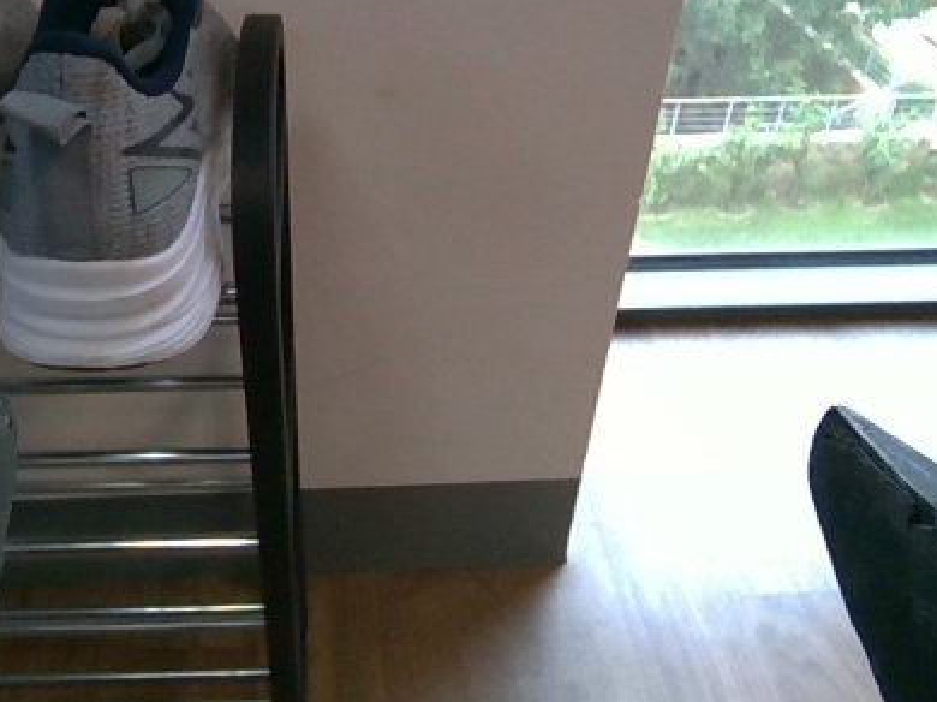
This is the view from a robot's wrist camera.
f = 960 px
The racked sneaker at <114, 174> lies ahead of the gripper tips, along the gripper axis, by 233 mm.
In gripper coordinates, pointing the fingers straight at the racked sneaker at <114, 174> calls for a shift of 89 mm left and 91 mm down.
